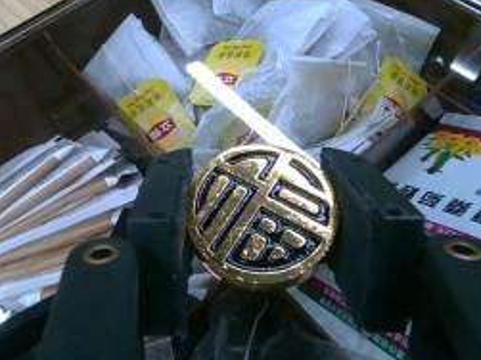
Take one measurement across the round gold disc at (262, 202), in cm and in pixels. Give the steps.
True span ≈ 3.2 cm
Opposite edges: (262, 144), (262, 288)
Apparent span = 288 - 144 = 144 px
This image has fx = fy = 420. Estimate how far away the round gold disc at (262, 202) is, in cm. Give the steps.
Distance = focal length × true span / apparent span = 420 × 3.2 / 144 = 9.3 cm
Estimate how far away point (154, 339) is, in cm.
11.0
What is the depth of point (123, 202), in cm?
14.7
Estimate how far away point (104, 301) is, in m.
0.06
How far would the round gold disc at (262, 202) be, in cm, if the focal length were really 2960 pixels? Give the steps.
Distance = focal length × true span / apparent span = 2960 × 3.2 / 144 = 65.8 cm
